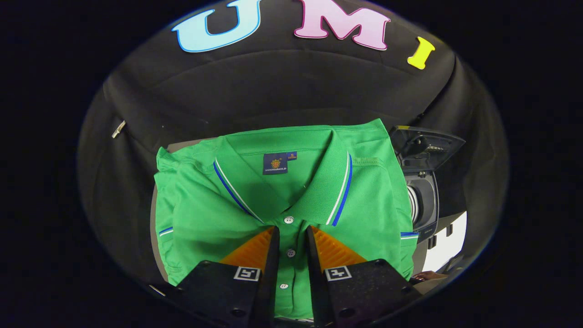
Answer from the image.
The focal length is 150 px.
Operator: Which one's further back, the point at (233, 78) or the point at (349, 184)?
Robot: I think the point at (233, 78).
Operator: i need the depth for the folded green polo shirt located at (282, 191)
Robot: The camera is 0.17 m from the folded green polo shirt located at (282, 191).
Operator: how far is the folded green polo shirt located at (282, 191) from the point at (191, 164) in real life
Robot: My estimate is 0.15 m.
